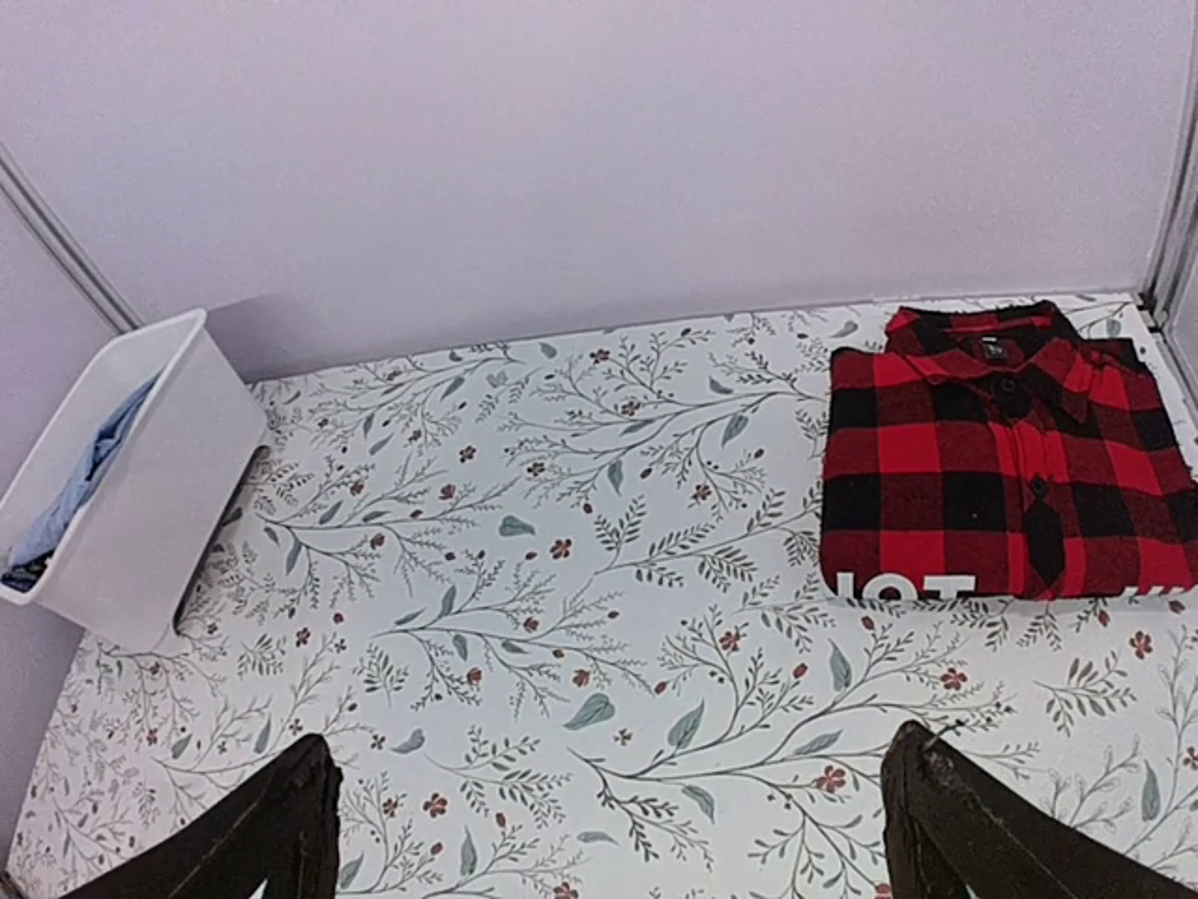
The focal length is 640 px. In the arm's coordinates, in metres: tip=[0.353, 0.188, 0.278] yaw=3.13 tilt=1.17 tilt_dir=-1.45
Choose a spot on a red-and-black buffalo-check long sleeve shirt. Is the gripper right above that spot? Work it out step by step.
Red-and-black buffalo-check long sleeve shirt: at (1004, 454)
Where the gripper would land: (764, 852)
Offset right in the picture ~ 0.185 m
Offset up in the picture ~ 0.189 m
Picture right, in the arm's axes = (cos(yaw), sin(yaw)) = (cos(3.13), sin(3.13)) = (-1.000, 0.012)
Picture up, in the arm's axes = (-sin(yaw), cos(yaw)) = (-0.012, -1.000)
Move = offset right * picture right + offset up * picture up = 0.185 * (-1.000, 0.012) + 0.189 * (-0.012, -1.000) = (-0.187, -0.187) m
Target = tip + move = (0.353, 0.188) + (-0.187, -0.187) = (0.166, 0.001) m
Length of the move = sqrt((-0.187)**2 + (-0.187)**2) = 0.264 m
Lined up (within 0.02 m)? 0.264 >= 0.02, so no
